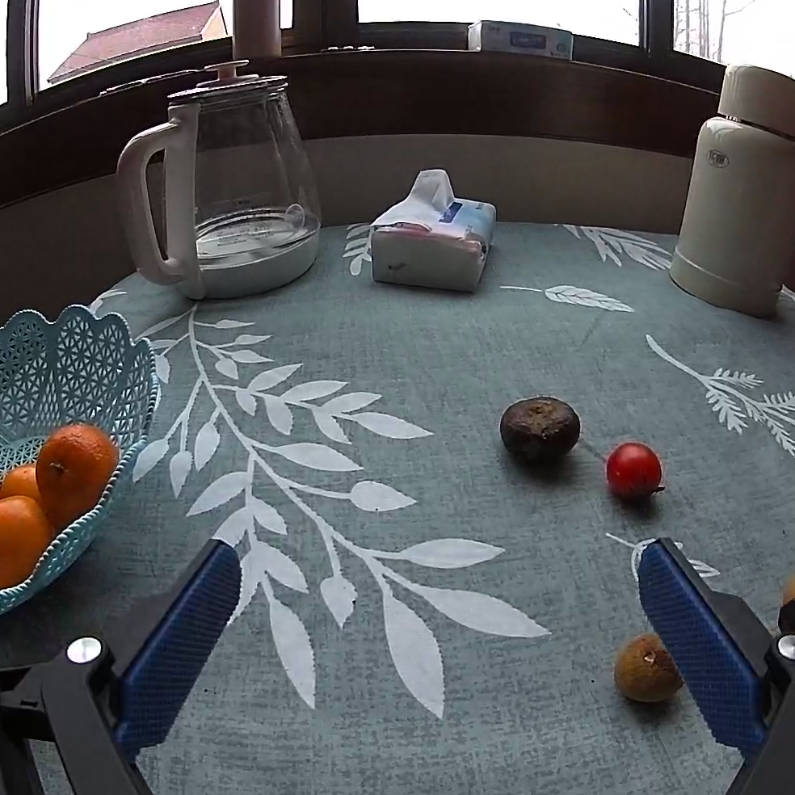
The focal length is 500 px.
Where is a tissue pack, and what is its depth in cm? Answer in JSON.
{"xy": [434, 237], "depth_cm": 38.7}
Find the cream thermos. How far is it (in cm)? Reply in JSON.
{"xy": [739, 187], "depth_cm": 36.0}
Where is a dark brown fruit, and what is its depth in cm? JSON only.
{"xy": [538, 428], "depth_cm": 23.3}
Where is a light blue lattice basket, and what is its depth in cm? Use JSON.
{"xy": [21, 368], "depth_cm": 23.3}
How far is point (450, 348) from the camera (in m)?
0.322
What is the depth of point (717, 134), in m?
0.359
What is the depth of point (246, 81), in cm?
32.7
